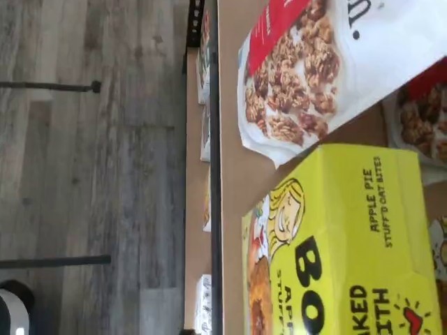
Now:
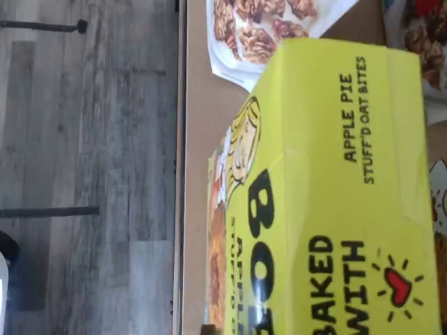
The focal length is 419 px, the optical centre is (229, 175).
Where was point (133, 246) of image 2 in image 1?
[144, 293]
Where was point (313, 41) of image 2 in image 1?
[343, 146]
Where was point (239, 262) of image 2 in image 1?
[289, 306]
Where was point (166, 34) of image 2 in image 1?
[174, 92]
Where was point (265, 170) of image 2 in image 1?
[312, 237]
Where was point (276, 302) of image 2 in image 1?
[328, 333]
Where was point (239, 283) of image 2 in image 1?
[290, 323]
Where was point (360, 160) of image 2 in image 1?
[381, 230]
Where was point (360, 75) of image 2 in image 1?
[377, 170]
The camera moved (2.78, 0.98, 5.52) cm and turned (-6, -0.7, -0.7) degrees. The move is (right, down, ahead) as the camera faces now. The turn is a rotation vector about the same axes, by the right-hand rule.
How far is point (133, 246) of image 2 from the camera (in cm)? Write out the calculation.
Match in image 1: (144, 293)
Lens distortion: small
Corrected for the turn = (144, 293) rotated by (6, 0.7, 0.7) degrees = (150, 246)
Parallax in x = 150 - 133 = 17 px
Pixels from centre = 150 - 229 = -79 px
Depth = (focal length * move right - pixels from centre * move ahead) / parallax = (419 * 2.78 - (-79) * 5.52) / 17 = (1164.82 - (-436.08)) / 17 = 1600.9 / 17 = 94.2 cm
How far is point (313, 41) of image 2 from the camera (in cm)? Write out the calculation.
Match in image 1: (343, 146)
Lens distortion: small
Corrected for the turn = (343, 146) rotated by (6, 0.7, 0.7) degrees = (351, 103)
Parallax in y = 103 - 41 = 62 px
Pixels from centre = 103 - 175 = -72 px
Depth = (focal length * move down - pixels from centre * move ahead) / parallax = (419 * 0.98 - (-72) * 5.52) / 62 = (410.62 - (-397.44)) / 62 = 808.06 / 62 = 13.0 cm
